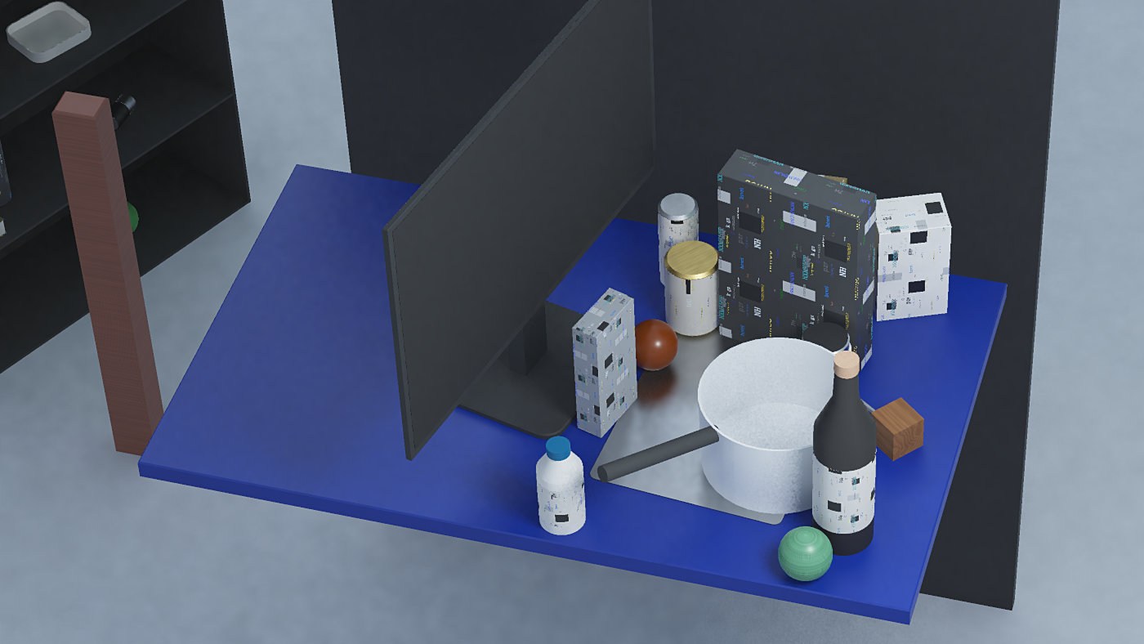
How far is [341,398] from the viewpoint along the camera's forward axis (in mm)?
4399

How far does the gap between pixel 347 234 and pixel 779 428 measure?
2.288ft

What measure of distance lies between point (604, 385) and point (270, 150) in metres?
1.980

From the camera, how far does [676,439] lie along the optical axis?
4146 mm

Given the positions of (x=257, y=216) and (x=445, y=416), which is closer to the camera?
(x=445, y=416)

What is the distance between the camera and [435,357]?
162.06 inches

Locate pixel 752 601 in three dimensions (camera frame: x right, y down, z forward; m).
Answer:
(0.283, 0.438, 5.296)

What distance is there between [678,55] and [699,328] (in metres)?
0.449

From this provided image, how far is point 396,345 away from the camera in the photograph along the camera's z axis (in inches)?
158.25

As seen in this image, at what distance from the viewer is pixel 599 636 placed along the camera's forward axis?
5257mm

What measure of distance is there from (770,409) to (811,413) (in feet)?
0.176

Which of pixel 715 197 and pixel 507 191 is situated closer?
pixel 507 191

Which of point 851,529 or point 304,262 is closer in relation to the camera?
point 851,529

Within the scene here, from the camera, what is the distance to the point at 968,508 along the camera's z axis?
202.09 inches

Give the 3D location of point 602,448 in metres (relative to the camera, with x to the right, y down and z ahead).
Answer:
(0.039, 0.161, 4.315)

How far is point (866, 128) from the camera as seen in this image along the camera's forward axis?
467.5 cm

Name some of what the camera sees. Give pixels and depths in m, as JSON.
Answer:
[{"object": "ball", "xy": [805, 553], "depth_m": 4.093}]

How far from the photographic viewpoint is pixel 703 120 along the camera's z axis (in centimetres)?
475.1
